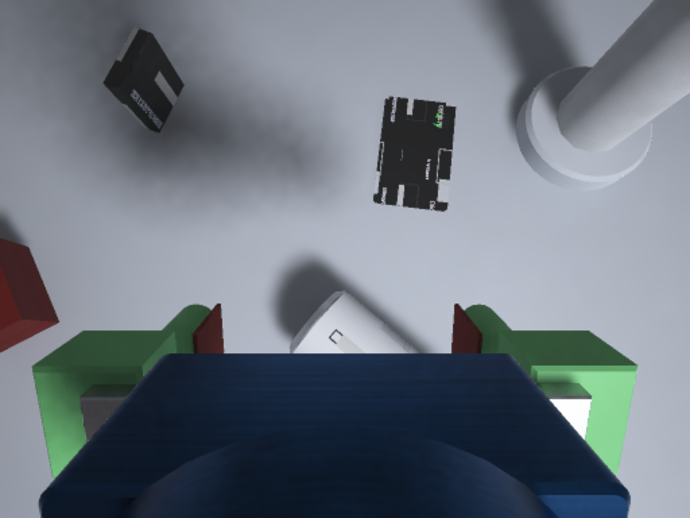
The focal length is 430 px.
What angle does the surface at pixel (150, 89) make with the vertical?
~0°
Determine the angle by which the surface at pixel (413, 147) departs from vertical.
~90°
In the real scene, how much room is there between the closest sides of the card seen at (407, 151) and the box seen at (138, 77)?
~15.4 cm
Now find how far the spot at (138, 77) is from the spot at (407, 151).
~18.8 cm
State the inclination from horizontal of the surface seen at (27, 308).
~90°
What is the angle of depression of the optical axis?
~79°
